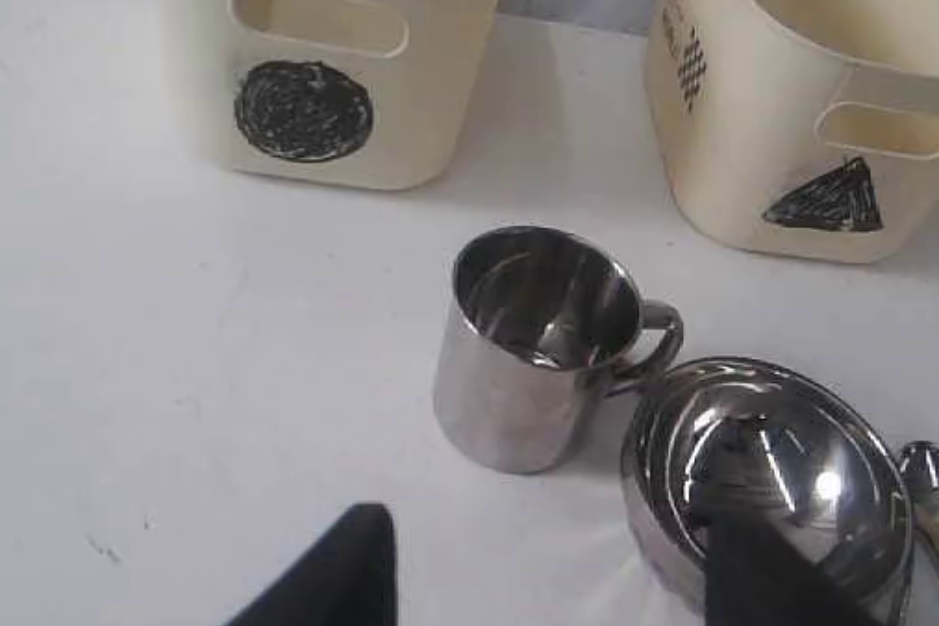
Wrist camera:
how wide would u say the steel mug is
Approximately 107 mm.

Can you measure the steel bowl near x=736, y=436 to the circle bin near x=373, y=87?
Approximately 245 mm.

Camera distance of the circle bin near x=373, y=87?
Approximately 457 mm.

